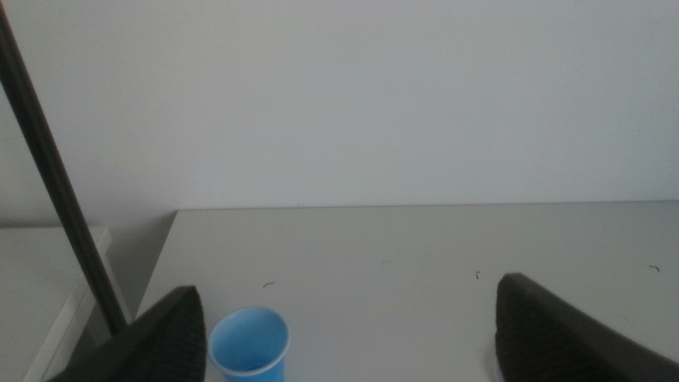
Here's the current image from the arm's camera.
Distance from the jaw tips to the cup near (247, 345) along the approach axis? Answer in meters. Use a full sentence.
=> Ignoring sideways offset, the cup near (247, 345) is ahead of the fingertips along the tool axis by 0.28 m.
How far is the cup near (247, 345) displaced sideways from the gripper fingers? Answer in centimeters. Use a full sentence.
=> Centering the tool tip on the cup near (247, 345) calls for a sideways translation of 9 cm left.
